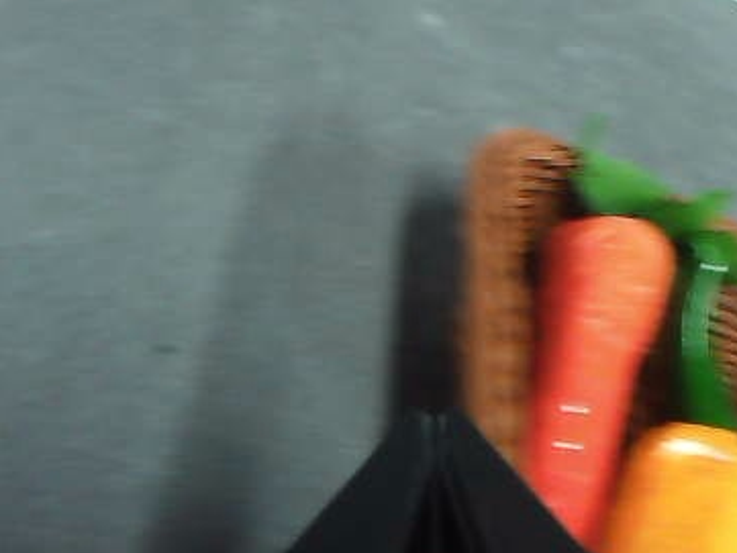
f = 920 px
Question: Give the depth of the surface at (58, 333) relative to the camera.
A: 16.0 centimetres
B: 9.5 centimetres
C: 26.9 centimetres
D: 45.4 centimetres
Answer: C: 26.9 centimetres

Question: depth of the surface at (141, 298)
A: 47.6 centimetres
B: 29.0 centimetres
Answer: B: 29.0 centimetres

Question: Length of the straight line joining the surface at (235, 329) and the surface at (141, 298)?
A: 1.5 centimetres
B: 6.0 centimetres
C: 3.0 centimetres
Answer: C: 3.0 centimetres

